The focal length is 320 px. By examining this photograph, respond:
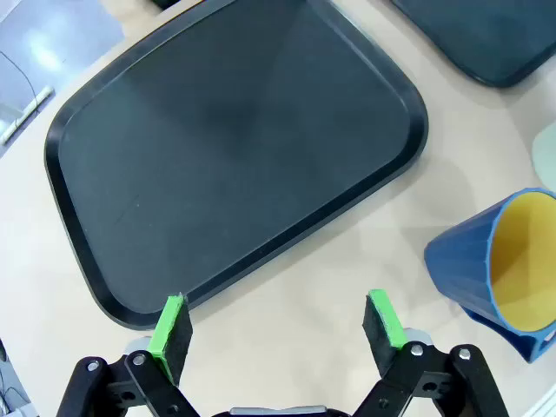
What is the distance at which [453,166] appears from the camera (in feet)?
0.81

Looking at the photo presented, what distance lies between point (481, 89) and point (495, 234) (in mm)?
155

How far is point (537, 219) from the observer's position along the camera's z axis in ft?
0.49

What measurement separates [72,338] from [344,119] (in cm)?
34.6

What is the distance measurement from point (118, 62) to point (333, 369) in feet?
1.21

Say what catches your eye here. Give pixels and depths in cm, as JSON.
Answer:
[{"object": "mug", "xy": [499, 265], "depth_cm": 20.0}]

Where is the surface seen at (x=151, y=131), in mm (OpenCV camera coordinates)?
(-119, -78, 275)

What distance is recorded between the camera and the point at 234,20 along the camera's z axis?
283 millimetres

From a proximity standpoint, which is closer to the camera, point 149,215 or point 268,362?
point 268,362

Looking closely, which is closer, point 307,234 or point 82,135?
point 307,234

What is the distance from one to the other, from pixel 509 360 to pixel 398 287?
0.15 meters

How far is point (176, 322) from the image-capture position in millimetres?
114

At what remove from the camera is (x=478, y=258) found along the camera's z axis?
5.40 inches

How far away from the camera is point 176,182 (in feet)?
0.87

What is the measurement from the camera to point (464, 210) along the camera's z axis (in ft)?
0.79

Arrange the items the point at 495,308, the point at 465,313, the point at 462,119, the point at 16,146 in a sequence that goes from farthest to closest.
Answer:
the point at 16,146 > the point at 462,119 > the point at 465,313 > the point at 495,308

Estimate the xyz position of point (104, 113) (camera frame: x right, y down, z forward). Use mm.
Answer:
(-182, -106, 285)

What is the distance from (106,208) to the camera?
0.27 metres
